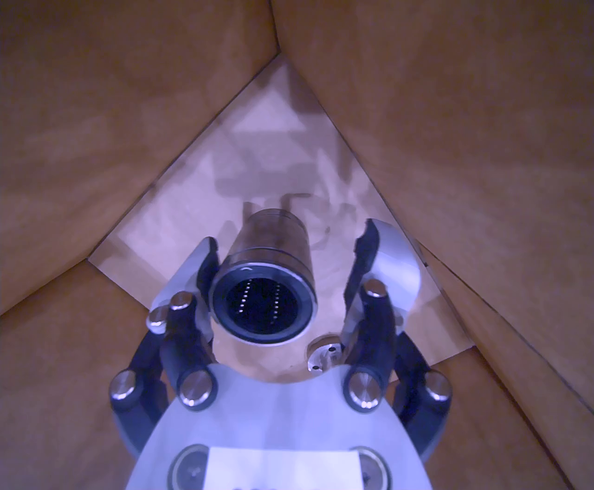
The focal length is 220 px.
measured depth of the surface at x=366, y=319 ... 3 inches
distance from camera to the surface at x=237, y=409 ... 2 inches
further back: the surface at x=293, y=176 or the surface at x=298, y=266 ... the surface at x=293, y=176
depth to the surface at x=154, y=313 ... 3 inches
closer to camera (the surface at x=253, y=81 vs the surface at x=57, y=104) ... the surface at x=57, y=104
